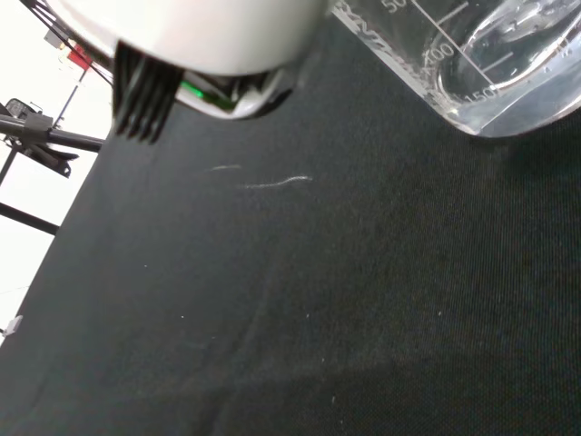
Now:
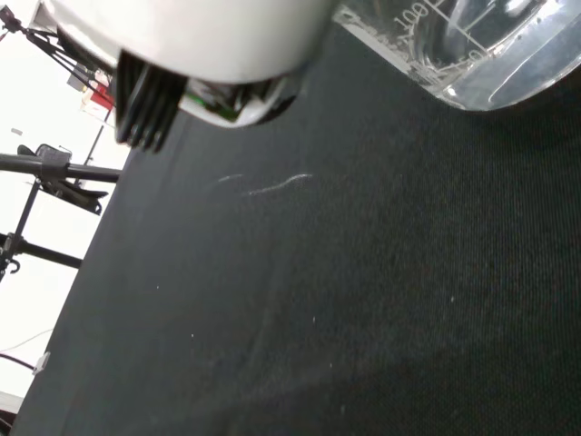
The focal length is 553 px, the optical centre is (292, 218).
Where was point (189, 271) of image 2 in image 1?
[179, 254]
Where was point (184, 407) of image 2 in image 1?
[173, 384]
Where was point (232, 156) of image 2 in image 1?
[229, 147]
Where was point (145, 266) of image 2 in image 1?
[131, 243]
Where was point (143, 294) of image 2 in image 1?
[129, 271]
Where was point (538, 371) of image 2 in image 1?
[512, 383]
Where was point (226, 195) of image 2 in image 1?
[221, 185]
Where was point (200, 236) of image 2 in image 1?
[192, 221]
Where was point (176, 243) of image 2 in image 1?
[166, 225]
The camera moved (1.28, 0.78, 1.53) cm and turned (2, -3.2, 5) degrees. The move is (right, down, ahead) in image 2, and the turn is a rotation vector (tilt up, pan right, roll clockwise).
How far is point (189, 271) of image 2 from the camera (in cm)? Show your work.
In image 1: (179, 254)
Lens distortion: small
Without the rotation = (179, 254) rotated by (-2, 3.2, -5) degrees = (215, 281)
Shift in x = 215 − 189 = 26 px
Pixels from centre = 215 − 292 = -77 px
Depth = (focal length × move right − pixels from centre × move ahead) ÷ shift = (553 × 1.28 − (-77) × 1.53) ÷ 26 = (707.84 − (-117.81)) ÷ 26 = 825.65 ÷ 26 = 31.8 cm
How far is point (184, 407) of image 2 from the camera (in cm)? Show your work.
In image 1: (173, 384)
Lens distortion: small
Without the rotation = (173, 384) rotated by (-2, 3.2, -5) degrees = (219, 412)
Shift in x = 219 − 184 = 35 px
Pixels from centre = 219 − 292 = -73 px
Depth = (focal length × move right − pixels from centre × move ahead) ÷ shift = (553 × 1.28 − (-73) × 1.53) ÷ 35 = (707.84 − (-111.69)) ÷ 35 = 819.53 ÷ 35 = 23.4 cm
